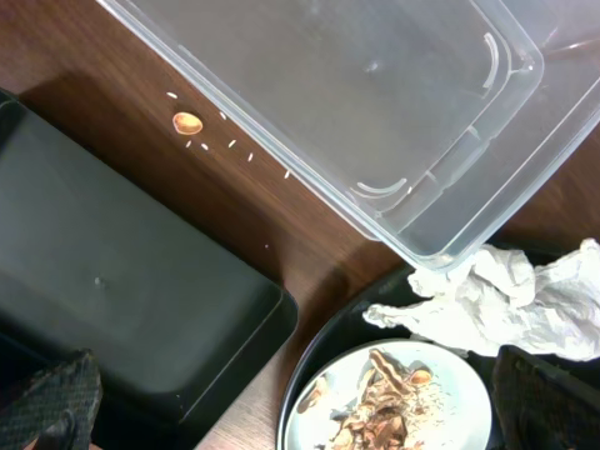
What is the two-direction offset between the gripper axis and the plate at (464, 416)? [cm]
In the gripper's frame, pointing the fingers straight at the plate at (464, 416) calls for a shift of 14.9 centimeters to the right and 24.5 centimeters down.

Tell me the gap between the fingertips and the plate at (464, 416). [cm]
Around 33.9 centimeters to the plate at (464, 416).

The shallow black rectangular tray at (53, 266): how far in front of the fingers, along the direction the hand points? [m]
0.195 meters forward.

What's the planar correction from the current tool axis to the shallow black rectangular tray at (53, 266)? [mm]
The gripper should go 192 millimeters to the left and 94 millimeters down.

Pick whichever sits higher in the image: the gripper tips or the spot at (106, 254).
In the image, the spot at (106, 254) appears higher than the gripper tips.

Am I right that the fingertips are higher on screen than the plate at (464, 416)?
Yes.

